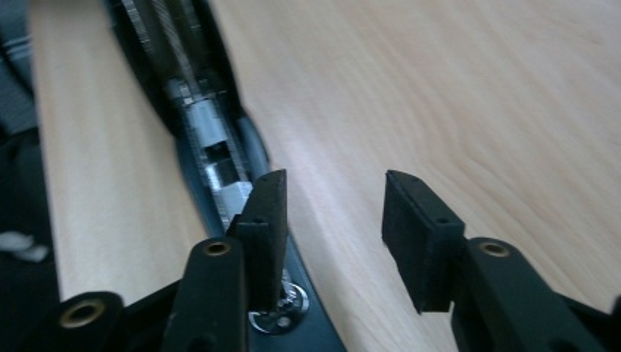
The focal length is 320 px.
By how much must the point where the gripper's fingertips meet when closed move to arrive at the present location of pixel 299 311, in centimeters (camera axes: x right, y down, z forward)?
(-1.4, 5.8, 3.9)

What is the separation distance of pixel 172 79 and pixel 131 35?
0.088 ft

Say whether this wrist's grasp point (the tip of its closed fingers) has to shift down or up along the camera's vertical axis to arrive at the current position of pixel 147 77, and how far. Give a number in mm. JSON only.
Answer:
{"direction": "up", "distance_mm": 56}

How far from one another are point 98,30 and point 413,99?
25.6 centimetres

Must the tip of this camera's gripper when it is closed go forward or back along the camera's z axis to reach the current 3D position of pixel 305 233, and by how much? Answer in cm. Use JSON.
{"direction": "forward", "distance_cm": 7.3}

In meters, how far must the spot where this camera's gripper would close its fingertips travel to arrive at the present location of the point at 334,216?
0.080

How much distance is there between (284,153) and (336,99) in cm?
5.7

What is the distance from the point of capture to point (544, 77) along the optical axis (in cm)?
23.7

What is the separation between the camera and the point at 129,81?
0.770ft

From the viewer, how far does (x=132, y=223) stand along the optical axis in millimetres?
187

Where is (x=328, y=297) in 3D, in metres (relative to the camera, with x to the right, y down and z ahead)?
(0.010, 0.065, 0.170)

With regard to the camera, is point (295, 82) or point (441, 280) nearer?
point (441, 280)

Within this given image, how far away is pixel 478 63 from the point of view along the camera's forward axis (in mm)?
243

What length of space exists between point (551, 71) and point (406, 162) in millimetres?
144

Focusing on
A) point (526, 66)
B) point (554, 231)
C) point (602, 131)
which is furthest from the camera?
point (526, 66)

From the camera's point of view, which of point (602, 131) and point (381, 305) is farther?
point (602, 131)

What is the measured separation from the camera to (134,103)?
0.226 meters

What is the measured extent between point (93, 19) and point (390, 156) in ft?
0.873

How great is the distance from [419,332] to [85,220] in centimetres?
19.9

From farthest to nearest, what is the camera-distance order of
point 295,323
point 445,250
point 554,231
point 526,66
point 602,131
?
point 526,66, point 602,131, point 554,231, point 295,323, point 445,250

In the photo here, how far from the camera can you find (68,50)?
0.248m

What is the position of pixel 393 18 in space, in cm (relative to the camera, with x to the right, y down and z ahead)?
(6.9, -13.1, 26.4)

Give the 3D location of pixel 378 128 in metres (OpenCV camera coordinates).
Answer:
(0.047, -0.032, 0.217)

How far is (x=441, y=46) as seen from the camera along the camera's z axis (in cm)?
25.1

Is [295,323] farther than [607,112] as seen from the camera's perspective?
No

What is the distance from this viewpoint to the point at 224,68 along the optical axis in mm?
175

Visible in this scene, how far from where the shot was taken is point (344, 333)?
0.534 ft
